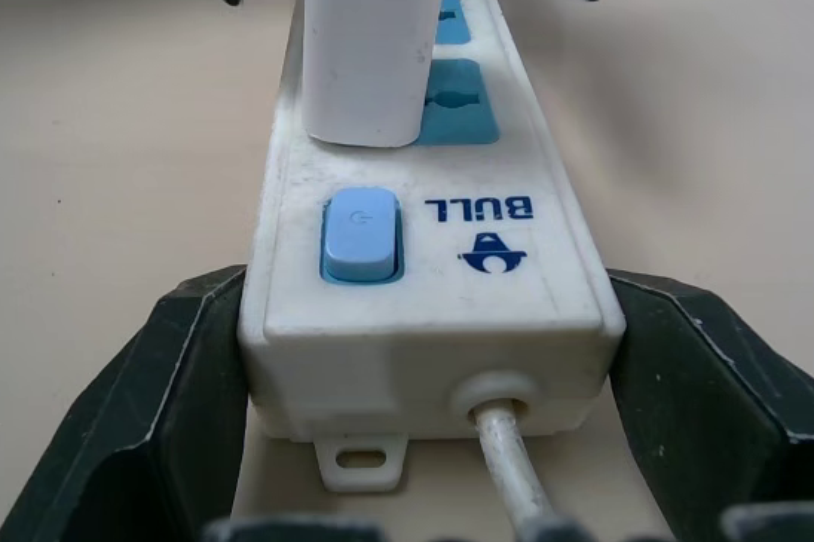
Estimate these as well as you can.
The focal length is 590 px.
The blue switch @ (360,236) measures 11 millimetres across.
